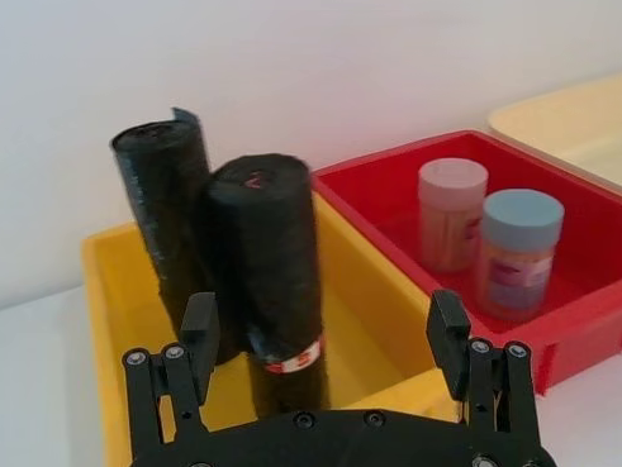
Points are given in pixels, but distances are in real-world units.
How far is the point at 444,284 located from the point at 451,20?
27.0cm

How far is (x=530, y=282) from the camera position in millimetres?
343

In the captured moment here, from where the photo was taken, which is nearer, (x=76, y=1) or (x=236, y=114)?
(x=76, y=1)

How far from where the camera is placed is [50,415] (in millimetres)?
332

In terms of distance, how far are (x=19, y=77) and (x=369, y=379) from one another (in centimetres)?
32.0

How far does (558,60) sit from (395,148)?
26.6 cm

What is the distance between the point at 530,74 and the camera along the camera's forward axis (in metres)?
0.578

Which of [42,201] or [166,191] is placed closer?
[166,191]

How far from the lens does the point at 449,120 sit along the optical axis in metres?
0.553

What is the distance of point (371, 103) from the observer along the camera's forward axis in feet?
1.638

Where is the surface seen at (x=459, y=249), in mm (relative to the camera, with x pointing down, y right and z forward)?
(14, 121, 406)

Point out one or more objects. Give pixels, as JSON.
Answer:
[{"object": "red-and-white label band", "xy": [295, 358]}]

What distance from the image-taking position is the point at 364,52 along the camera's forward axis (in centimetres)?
47.3

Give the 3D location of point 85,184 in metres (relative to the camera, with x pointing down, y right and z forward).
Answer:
(-0.039, -0.180, 0.403)

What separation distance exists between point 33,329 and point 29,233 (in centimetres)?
7.8

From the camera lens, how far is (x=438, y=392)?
239 millimetres

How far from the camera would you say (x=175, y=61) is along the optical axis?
15.80 inches

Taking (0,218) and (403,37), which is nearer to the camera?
(0,218)
